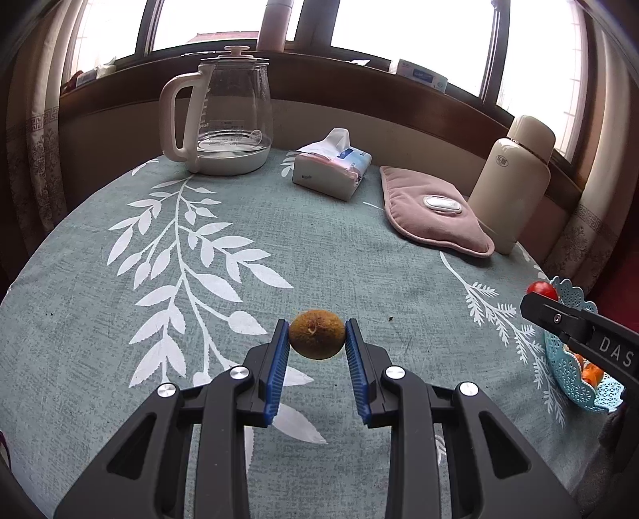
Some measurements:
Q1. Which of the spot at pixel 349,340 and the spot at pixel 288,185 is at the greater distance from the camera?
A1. spot at pixel 288,185

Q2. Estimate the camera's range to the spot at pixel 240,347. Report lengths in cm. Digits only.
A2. 15.0

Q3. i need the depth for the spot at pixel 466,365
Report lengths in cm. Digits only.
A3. 16.6

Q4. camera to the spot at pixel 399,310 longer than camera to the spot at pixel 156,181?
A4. No.

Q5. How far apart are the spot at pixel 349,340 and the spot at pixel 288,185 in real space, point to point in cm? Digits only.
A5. 27.9

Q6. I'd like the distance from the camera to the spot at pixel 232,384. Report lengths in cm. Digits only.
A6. 7.0

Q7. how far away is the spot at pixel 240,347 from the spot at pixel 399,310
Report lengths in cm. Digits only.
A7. 13.3

